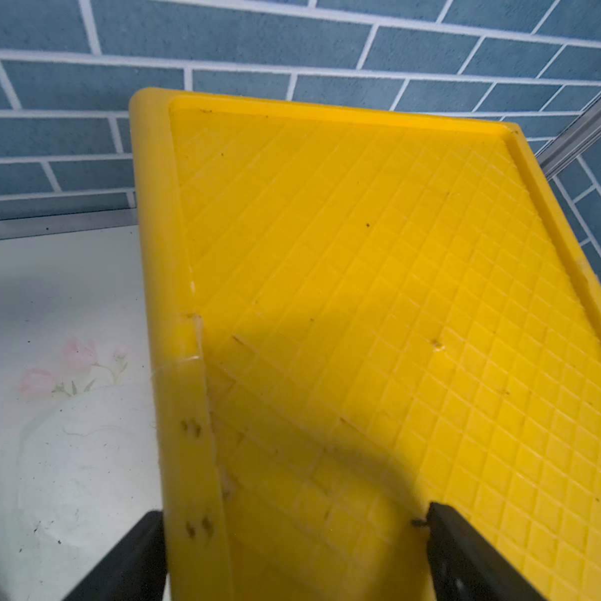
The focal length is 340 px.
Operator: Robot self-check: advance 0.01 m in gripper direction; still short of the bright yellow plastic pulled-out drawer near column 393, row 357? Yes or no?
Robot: yes
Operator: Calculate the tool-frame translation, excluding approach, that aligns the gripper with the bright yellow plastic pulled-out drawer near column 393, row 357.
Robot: 0.032 m right, 0.027 m up
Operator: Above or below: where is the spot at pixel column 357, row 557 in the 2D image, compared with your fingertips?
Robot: below
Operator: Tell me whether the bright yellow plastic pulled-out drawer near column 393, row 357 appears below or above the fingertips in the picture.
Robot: above
